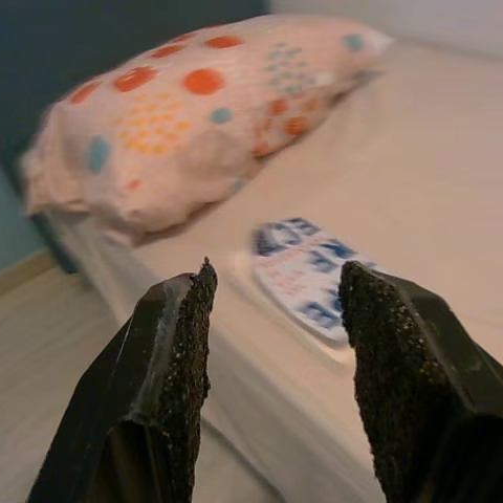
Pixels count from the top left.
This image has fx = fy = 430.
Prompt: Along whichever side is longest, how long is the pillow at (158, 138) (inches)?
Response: 29.1 in or so.

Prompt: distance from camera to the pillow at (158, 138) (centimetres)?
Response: Roughly 58.5 cm.

